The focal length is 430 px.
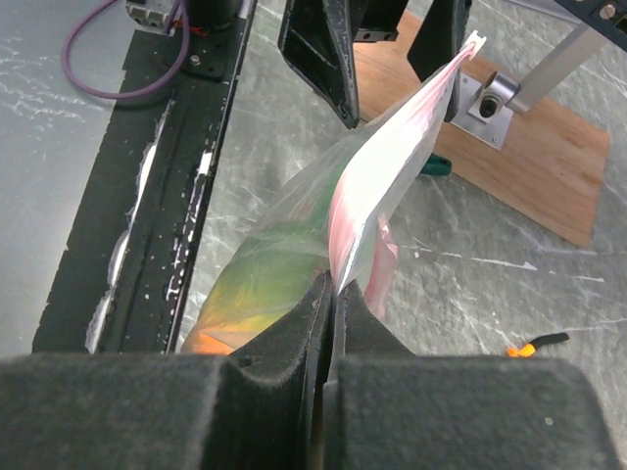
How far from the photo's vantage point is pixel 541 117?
2.082ft

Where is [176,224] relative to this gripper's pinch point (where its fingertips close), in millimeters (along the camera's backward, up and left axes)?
(-330, 29, 156)

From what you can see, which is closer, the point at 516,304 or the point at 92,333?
the point at 92,333

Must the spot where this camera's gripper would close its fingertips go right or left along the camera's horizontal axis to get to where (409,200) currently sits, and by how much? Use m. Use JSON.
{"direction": "right", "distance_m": 0.117}

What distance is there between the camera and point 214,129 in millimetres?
529

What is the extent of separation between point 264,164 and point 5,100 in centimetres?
28.4

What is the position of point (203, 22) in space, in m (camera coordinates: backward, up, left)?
(-0.553, 0.272, 0.139)

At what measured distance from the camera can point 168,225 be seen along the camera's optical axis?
477 millimetres

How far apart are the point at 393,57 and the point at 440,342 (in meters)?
0.41

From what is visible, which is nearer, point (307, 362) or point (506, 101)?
point (307, 362)

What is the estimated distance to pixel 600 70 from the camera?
2.365 ft

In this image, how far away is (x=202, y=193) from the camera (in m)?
0.50

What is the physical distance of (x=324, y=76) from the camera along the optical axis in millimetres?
291

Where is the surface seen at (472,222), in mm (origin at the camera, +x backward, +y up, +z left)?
(-554, 16, -214)

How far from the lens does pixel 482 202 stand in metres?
0.57

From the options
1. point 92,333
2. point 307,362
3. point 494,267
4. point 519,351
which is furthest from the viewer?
point 494,267

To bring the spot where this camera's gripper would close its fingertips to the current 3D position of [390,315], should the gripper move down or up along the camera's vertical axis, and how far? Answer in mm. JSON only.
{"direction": "down", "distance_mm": 76}

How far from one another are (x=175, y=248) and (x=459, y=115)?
1.388ft

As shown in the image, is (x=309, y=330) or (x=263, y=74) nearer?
(x=309, y=330)

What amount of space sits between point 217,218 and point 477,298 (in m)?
0.33

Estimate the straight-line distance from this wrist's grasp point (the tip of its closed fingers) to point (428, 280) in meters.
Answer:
0.39

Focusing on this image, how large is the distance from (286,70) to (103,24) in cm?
22.9

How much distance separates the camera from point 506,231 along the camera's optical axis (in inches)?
22.02

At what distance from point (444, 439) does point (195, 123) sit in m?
0.54

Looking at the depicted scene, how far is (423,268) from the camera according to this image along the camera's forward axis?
0.52m

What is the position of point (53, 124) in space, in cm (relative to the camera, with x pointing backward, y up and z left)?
(-49.0, 12.1, 28.4)

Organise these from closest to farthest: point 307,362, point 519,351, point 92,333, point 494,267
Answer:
point 307,362, point 92,333, point 519,351, point 494,267
